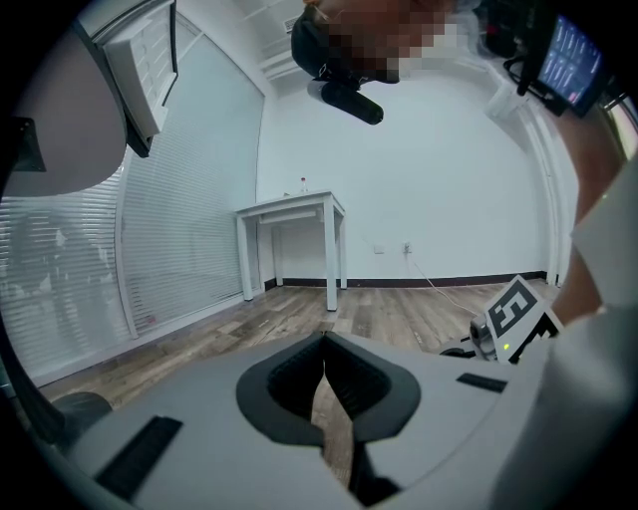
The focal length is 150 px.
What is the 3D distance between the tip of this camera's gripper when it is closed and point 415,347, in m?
0.630

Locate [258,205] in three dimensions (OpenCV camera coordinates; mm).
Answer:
(-444, -369, 1005)

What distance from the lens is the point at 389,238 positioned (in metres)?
1.326

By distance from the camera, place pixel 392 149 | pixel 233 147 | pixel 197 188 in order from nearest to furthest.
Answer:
pixel 197 188 < pixel 233 147 < pixel 392 149

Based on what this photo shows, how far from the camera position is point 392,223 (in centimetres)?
130.7

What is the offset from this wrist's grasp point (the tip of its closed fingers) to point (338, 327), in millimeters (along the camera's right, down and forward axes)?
(84, 309, 615)

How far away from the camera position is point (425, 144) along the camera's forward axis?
1.132 metres

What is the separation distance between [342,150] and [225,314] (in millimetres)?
1767

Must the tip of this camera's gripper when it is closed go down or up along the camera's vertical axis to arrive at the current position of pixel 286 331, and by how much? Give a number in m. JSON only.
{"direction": "down", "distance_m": 0.323}

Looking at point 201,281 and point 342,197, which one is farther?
point 342,197

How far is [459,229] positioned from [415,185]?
61.2cm

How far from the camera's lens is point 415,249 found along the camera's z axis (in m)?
1.273

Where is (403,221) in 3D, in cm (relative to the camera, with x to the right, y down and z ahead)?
(77.3, -33.0, 128.0)

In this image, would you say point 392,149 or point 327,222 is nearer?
point 327,222

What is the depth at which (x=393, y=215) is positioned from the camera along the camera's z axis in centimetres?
129.7

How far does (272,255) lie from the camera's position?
1613mm

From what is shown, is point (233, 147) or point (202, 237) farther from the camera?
point (233, 147)

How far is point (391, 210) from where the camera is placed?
129.6 cm

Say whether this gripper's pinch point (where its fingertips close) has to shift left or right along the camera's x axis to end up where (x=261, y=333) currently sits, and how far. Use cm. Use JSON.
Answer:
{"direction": "left", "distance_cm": 30.1}

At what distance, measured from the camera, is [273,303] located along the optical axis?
1103 mm

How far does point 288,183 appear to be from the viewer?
148.9cm

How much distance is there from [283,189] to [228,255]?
2.924ft

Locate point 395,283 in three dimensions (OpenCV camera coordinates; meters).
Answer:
(0.717, 0.255, 1.341)

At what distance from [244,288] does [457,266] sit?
6.455ft

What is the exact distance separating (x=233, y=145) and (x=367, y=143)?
1.266 m

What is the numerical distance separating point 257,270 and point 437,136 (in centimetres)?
232.8

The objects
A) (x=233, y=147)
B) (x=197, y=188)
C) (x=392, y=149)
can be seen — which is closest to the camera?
(x=197, y=188)
